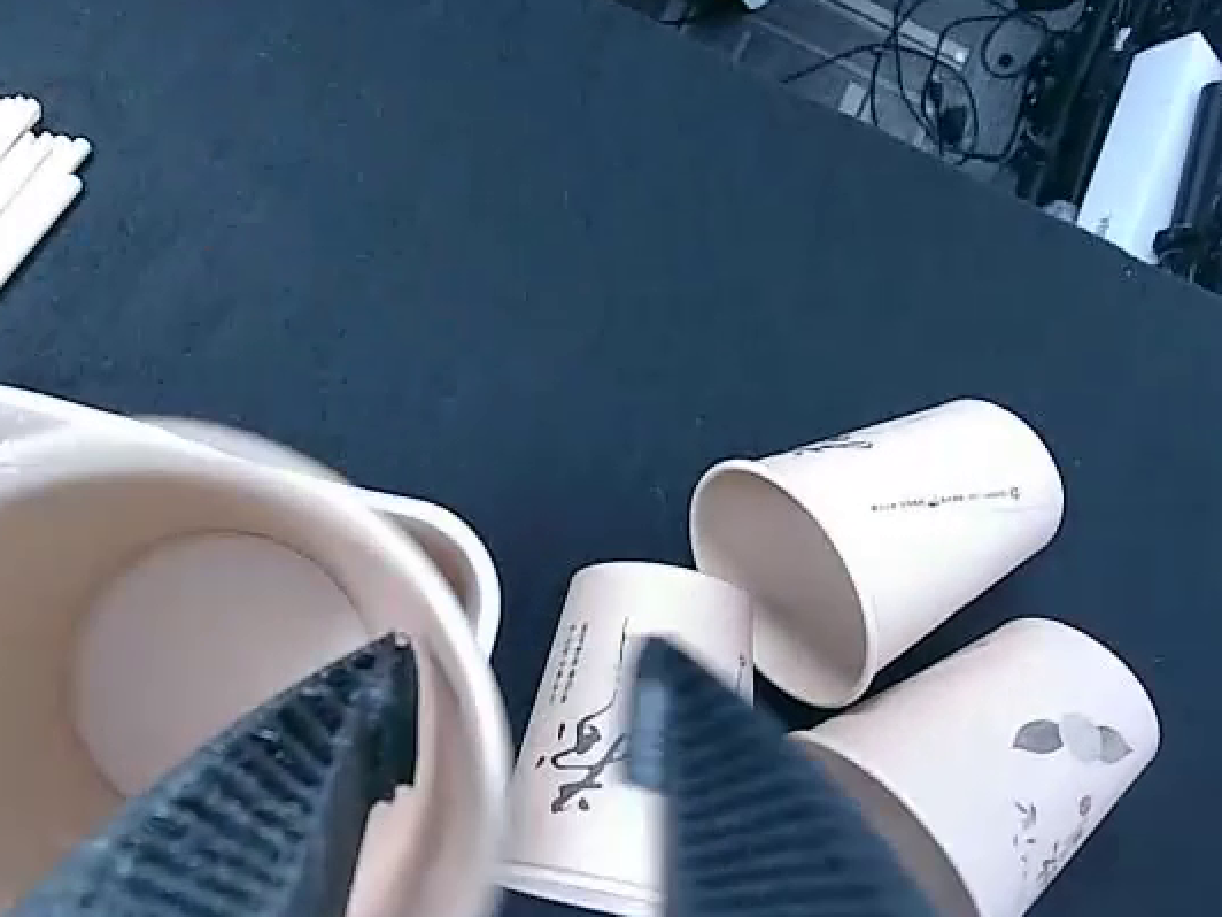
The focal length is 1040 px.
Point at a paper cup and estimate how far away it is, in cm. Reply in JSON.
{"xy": [857, 536], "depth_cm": 26.4}
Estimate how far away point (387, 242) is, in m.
0.341
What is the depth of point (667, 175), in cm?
35.3
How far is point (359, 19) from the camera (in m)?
0.357
